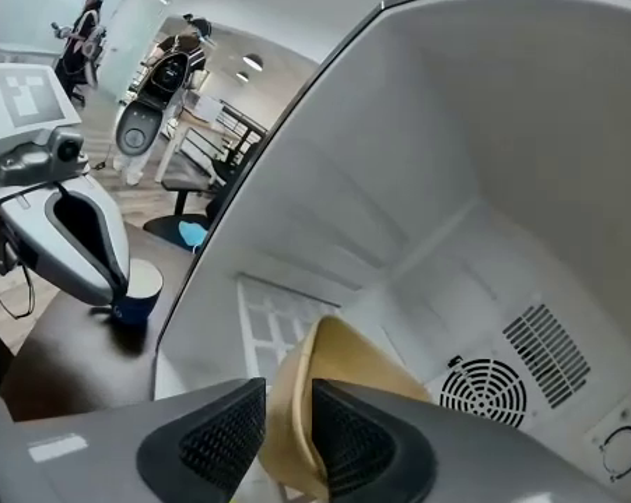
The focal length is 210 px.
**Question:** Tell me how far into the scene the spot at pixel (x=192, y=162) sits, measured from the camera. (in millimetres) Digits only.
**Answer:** 2882

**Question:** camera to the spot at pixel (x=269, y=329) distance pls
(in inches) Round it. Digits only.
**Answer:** 6

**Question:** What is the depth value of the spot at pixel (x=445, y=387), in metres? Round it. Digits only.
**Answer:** 0.17

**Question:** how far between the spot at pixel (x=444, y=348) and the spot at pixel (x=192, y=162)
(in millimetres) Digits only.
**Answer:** 3699

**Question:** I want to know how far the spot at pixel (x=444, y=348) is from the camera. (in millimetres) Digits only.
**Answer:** 197

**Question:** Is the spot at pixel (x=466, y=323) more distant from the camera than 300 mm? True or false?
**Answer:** False

